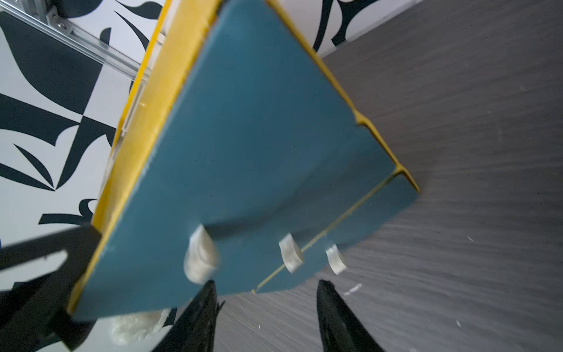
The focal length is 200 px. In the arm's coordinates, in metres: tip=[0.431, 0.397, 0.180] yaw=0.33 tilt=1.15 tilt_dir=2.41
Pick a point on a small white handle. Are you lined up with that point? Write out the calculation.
Small white handle: pixel (290, 253)
Where the gripper would land if lowered straight down: (392, 286)
Error right in the picture: about -0.022 m
Error up in the picture: about 0.019 m
Picture right, in the arm's axes = (cos(yaw), sin(yaw)) = (cos(0.33), sin(0.33)) = (0.946, 0.324)
Picture up, in the arm's axes = (-sin(yaw), cos(yaw)) = (-0.324, 0.946)
Move = error right * picture right + error up * picture up = -0.022 * (0.946, 0.324) + 0.019 * (-0.324, 0.946) = (-0.027, 0.011) m
New position = tip + move = (0.431, 0.397) + (-0.027, 0.011) = (0.404, 0.408) m
Distance to move = sqrt((-0.027)^2 + 0.011^2) = 0.029 m
Lined up (within 0.02 m)? 0.029 >= 0.02, so no
